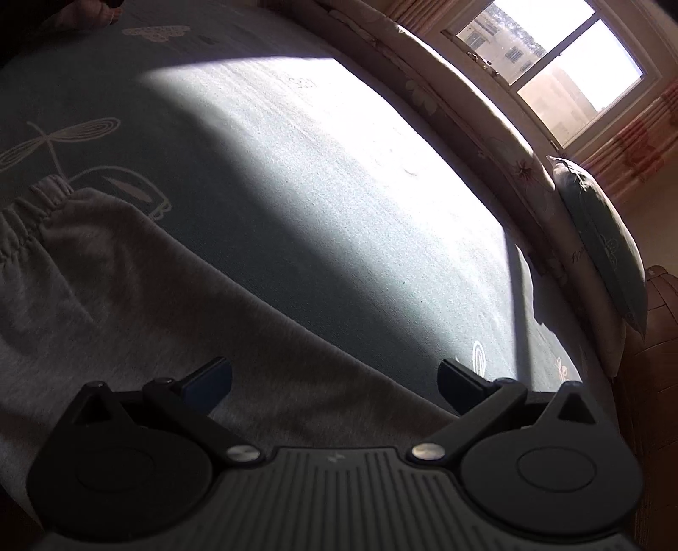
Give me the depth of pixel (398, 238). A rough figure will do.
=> It's 13 in away.
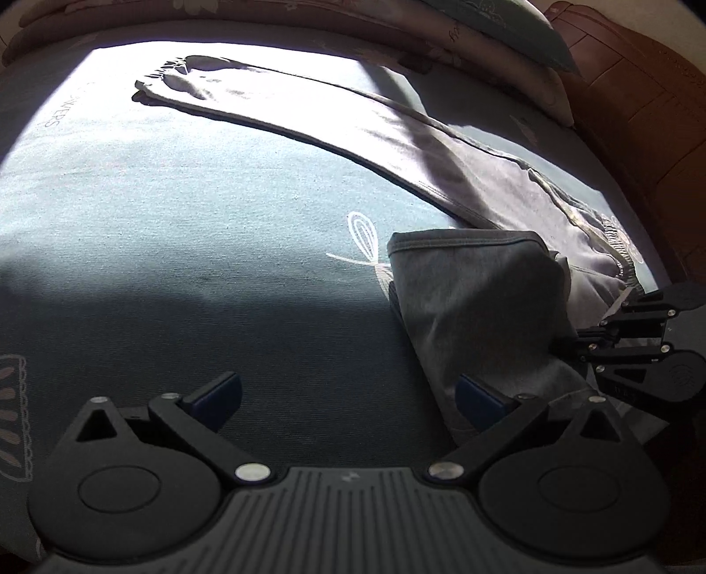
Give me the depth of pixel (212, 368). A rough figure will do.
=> It's 8 in away.
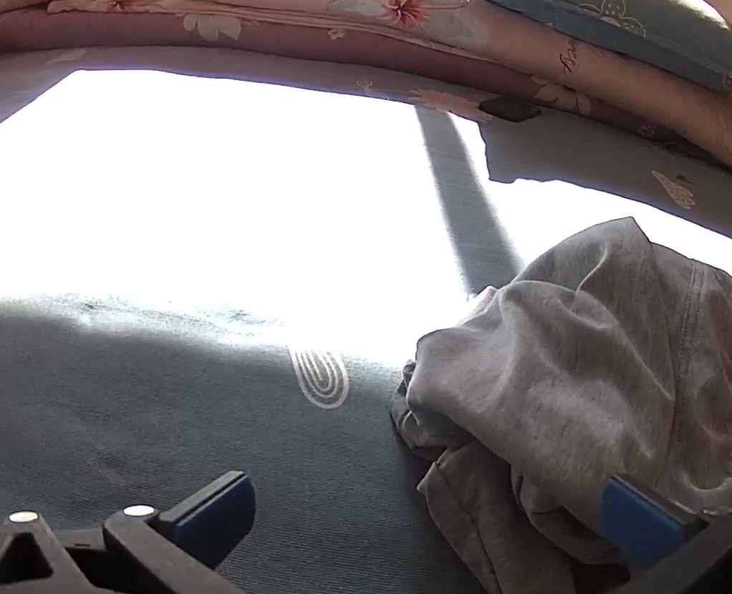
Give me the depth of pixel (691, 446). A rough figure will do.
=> It's 8 in away.
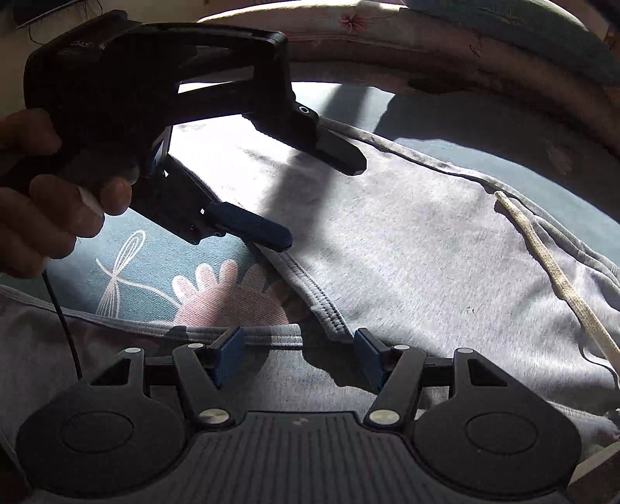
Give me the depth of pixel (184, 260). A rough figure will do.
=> It's 10 in away.
